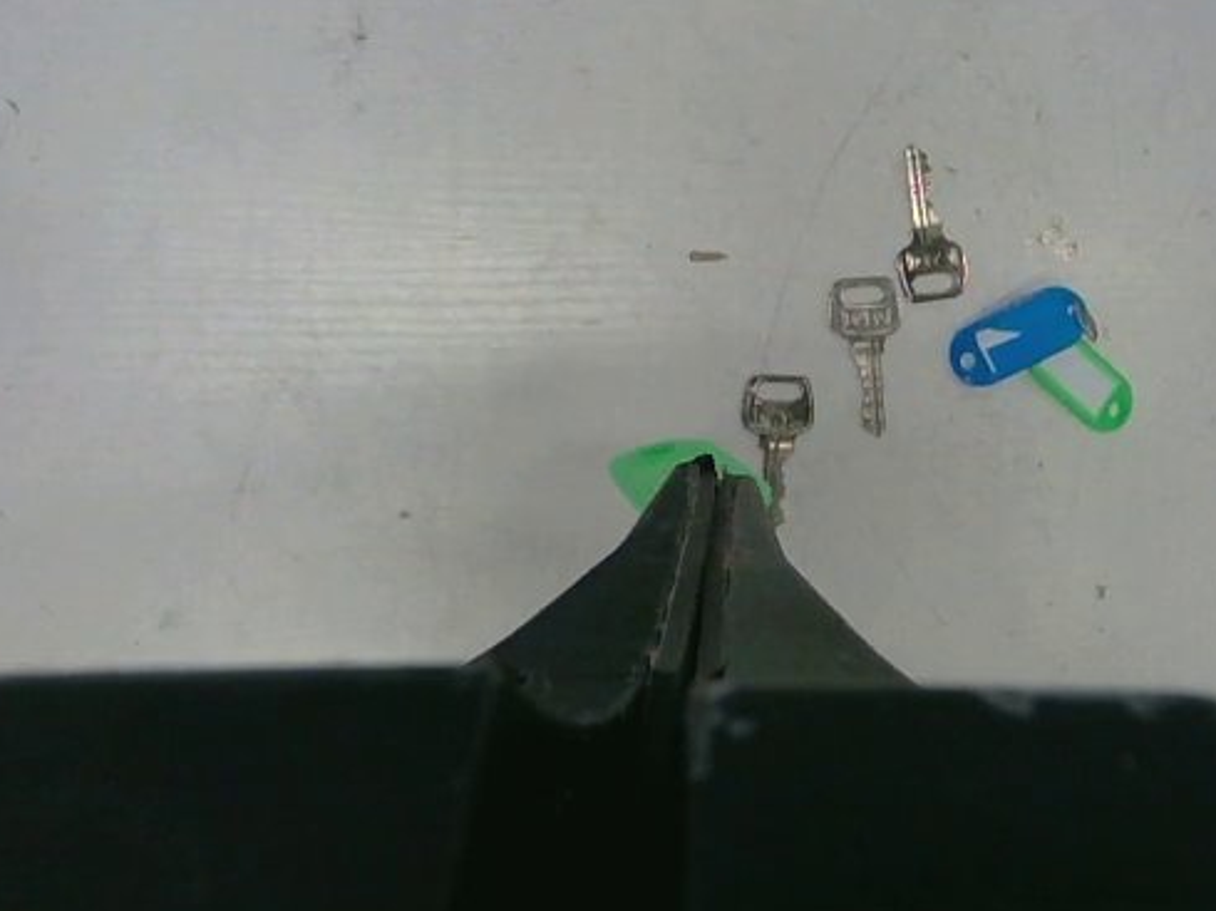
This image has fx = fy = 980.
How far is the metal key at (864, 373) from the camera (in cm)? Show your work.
Actual size ≈ 5.0 cm
Edges: (864, 279), (864, 428)
Size in pixels = 428 − 279 = 149 px
Depth = focal length × actual size / size in pixels = 980 × 5.0 / 149 = 32.9 cm
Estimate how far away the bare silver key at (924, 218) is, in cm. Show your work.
Actual size ≈ 5.2 cm
Edges: (915, 147), (936, 299)
Size in pixels = √((936 − 915)² + (299 − 147)²) = 153 px
Depth = focal length × actual size / size in pixels = 980 × 5.2 / 153 = 33.3 cm
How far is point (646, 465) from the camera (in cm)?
31.3
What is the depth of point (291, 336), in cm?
29.0
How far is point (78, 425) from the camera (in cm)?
27.8
